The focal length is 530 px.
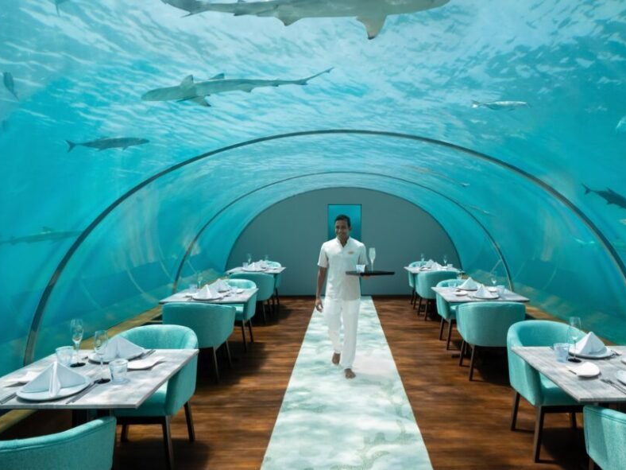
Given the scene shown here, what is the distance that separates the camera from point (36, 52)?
10.2ft

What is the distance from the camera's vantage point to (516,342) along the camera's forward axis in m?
4.12

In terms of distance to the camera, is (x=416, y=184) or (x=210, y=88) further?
(x=416, y=184)

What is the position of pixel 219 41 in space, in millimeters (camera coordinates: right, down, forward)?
(-600, -1250, 3451)

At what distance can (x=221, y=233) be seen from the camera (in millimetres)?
11638

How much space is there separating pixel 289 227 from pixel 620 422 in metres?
10.7

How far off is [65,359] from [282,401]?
7.31 ft

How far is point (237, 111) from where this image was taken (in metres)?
4.99

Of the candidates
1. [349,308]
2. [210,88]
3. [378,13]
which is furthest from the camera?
[349,308]

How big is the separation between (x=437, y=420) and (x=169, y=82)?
357cm

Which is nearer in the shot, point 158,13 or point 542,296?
point 158,13

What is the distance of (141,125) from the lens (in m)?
4.66

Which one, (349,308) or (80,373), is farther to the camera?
(349,308)

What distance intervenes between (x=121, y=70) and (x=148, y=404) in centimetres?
227

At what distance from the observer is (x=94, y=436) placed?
2644 mm

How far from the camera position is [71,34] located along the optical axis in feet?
10.2

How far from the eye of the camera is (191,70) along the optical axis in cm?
382

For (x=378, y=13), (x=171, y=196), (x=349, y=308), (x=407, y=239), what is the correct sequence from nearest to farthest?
(x=378, y=13)
(x=349, y=308)
(x=171, y=196)
(x=407, y=239)

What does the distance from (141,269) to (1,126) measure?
454 cm

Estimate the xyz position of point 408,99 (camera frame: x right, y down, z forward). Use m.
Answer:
(0.86, -1.20, 4.63)

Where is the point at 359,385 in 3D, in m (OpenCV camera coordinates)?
(0.50, 1.59, 5.55)

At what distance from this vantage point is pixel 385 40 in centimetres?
341

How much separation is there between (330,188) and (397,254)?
2318 mm
